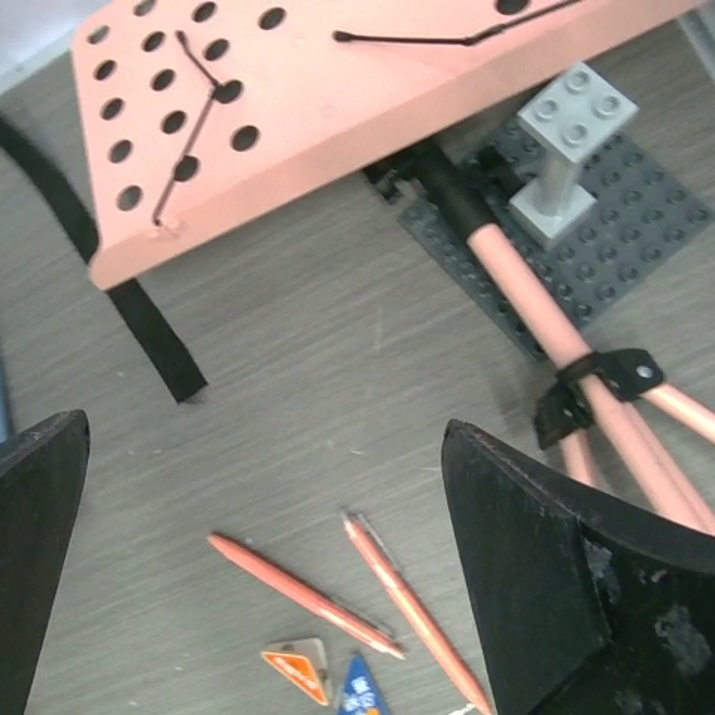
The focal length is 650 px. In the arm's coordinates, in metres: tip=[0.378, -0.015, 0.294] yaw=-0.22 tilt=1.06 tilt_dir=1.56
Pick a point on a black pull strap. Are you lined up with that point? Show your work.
Black pull strap: pixel (161, 343)
Where the gripper would land if lowered vertically: (417, 445)
Offset right in the picture ≈ -0.180 m
Offset up in the picture ≈ 0.072 m
Picture right, in the arm's axes = (cos(yaw), sin(yaw)) = (cos(-0.22), sin(-0.22)) = (0.976, -0.218)
Picture up, in the arm's axes = (-sin(yaw), cos(yaw)) = (0.218, 0.976)
Move = offset right * picture right + offset up * picture up = -0.180 * (0.976, -0.218) + 0.072 * (0.218, 0.976) = (-0.160, 0.110) m
Target = tip + move = (0.378, -0.015) + (-0.160, 0.110) = (0.218, 0.095) m
Distance to move = sqrt((-0.160)^2 + 0.110^2) = 0.194 m
Lined up (within 0.02 m)? 0.194 >= 0.02, so no
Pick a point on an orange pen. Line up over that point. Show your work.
Orange pen: pixel (236, 551)
Where the gripper would land if lowered vertically: (417, 445)
Offset right in the picture ≈ -0.120 m
Offset up in the picture ≈ -0.071 m
Picture right, in the arm's axes = (cos(yaw), sin(yaw)) = (cos(-0.22), sin(-0.22)) = (0.976, -0.218)
Picture up, in the arm's axes = (-sin(yaw), cos(yaw)) = (0.218, 0.976)
Move = offset right * picture right + offset up * picture up = -0.120 * (0.976, -0.218) + (-0.071) * (0.218, 0.976) = (-0.133, -0.043) m
Target = tip + move = (0.378, -0.015) + (-0.133, -0.043) = (0.245, -0.058) m
Distance to move = sqrt((-0.133)^2 + (-0.043)^2) = 0.140 m
Lined up to begin with (within 0.02 m)? 0.140 >= 0.02, so no
